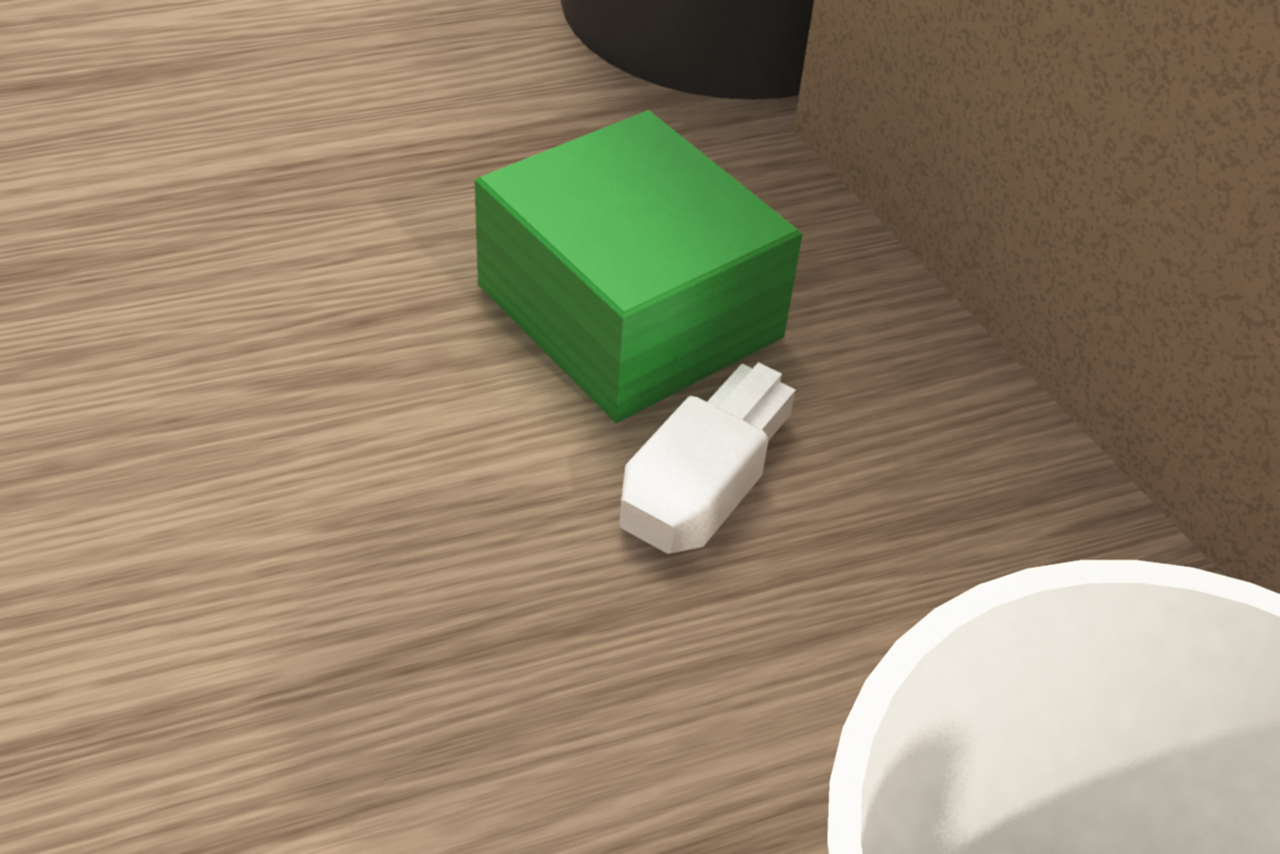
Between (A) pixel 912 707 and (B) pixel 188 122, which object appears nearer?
(A) pixel 912 707

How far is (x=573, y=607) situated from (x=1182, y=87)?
0.426ft

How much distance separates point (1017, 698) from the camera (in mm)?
166

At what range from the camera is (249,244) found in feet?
1.001

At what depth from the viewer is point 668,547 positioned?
0.251 meters

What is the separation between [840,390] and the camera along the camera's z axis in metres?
0.285

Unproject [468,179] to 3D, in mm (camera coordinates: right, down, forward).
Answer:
(-38, -55, 324)

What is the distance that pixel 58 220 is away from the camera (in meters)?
0.307

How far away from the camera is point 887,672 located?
0.147m

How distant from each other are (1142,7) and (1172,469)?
81 millimetres

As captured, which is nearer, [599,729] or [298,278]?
[599,729]

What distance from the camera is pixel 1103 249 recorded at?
0.856ft

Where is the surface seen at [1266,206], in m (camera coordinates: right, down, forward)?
(0.096, -0.034, 0.225)

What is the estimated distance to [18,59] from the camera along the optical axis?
34.6 cm

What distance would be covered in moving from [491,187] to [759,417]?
6.7cm

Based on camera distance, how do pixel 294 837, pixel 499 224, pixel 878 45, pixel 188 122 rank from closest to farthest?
pixel 294 837, pixel 499 224, pixel 878 45, pixel 188 122

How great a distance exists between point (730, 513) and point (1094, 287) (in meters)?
0.078

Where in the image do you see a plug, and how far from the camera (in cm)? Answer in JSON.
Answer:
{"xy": [703, 461], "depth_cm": 25.4}
